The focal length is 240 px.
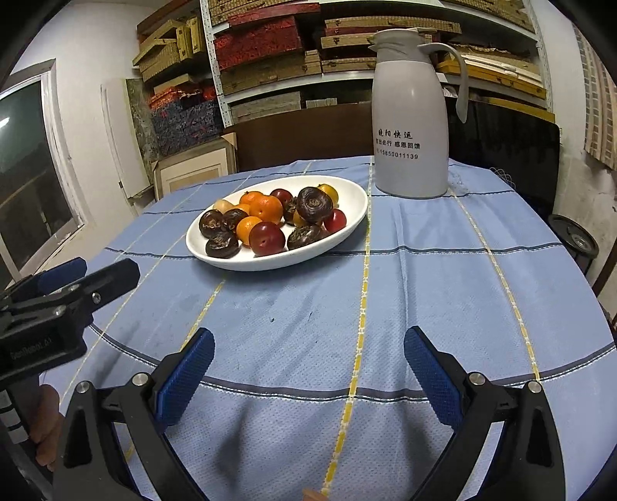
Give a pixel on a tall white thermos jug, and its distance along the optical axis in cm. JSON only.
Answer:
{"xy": [413, 116], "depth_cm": 28.3}

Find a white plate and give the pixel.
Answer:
(353, 208)

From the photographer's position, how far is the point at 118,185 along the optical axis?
1.040 meters

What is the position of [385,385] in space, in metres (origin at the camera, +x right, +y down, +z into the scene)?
(0.052, 0.084, 0.142)

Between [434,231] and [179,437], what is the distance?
13.70 inches

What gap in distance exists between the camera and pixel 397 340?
0.170 metres

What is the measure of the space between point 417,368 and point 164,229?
0.504 metres

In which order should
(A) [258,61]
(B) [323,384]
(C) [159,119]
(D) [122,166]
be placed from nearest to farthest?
(B) [323,384], (A) [258,61], (D) [122,166], (C) [159,119]

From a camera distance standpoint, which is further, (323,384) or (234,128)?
(234,128)

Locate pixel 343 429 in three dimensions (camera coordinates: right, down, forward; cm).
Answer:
(2.1, 10.5, 12.2)

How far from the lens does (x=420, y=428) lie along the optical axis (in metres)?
0.111

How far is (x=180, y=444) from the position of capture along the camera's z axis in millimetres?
117

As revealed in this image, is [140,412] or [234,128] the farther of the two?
[234,128]

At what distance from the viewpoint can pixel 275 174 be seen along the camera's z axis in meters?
0.564

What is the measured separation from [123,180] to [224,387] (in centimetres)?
154.1

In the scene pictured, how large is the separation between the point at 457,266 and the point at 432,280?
0.137 feet

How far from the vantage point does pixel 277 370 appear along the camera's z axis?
0.545 ft

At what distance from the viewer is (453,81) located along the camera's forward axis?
0.755m

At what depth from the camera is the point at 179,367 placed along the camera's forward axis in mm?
76
